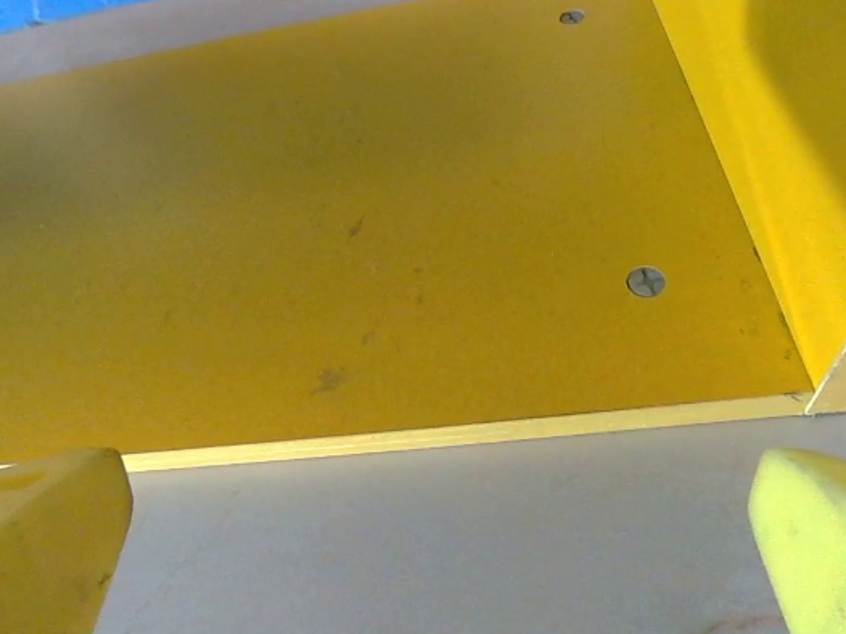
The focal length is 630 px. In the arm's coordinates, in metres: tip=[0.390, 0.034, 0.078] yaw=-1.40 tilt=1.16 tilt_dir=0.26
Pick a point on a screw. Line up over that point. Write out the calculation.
Screw: pixel (645, 280)
Where the gripper would land: (490, 578)
Offset right in the picture ~ 0.047 m
Offset up in the picture ~ 0.070 m
Picture right, in the arm's axes = (cos(yaw), sin(yaw)) = (cos(-1.40), sin(-1.40)) = (0.170, -0.985)
Picture up, in the arm's axes = (-sin(yaw), cos(yaw)) = (0.985, 0.170)
Move = offset right * picture right + offset up * picture up = 0.047 * (0.170, -0.985) + 0.070 * (0.985, 0.170) = (0.077, -0.034) m
New position = tip + move = (0.390, 0.034) + (0.077, -0.034) = (0.467, 0.000) m
Distance to move = sqrt(0.077**2 + (-0.034)**2) = 0.084 m
Already lined up (within 0.02 m)? 0.084 >= 0.02, so no
